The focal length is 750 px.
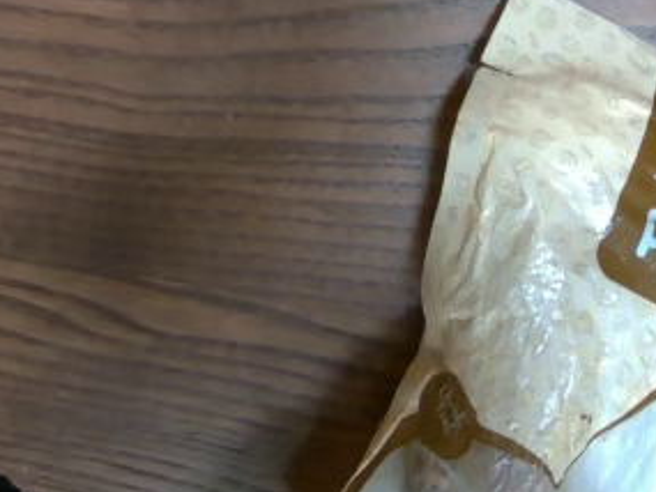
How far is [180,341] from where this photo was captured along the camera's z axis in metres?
0.217

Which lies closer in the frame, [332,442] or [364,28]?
[364,28]

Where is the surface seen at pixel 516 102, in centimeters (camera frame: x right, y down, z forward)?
(4.6, -3.5, 17.9)

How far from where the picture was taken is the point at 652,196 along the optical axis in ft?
0.574

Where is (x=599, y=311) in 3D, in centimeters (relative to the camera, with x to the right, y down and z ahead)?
(6.5, 1.6, 17.3)

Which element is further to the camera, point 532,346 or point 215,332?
point 215,332

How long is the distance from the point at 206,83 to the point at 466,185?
2.99 inches

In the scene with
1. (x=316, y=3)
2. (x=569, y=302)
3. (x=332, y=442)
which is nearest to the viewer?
(x=569, y=302)

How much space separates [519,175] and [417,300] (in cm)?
5.2

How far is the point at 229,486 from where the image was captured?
224 millimetres

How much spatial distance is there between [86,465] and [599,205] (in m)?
0.164

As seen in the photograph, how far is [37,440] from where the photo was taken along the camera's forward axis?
0.226m

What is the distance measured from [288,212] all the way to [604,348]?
0.091m

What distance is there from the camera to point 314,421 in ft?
0.716

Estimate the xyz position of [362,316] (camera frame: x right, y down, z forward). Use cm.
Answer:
(1.0, 2.0, 21.2)

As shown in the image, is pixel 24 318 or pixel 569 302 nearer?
pixel 569 302

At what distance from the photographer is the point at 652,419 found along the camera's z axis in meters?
0.184

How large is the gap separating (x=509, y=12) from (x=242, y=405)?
13.1 cm

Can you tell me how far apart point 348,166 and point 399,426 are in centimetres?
7.1

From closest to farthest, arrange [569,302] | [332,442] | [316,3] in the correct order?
[569,302], [316,3], [332,442]

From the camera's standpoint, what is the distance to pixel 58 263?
21.6 centimetres

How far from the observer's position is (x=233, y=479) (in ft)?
0.732

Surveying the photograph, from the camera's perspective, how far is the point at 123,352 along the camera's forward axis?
0.219 meters
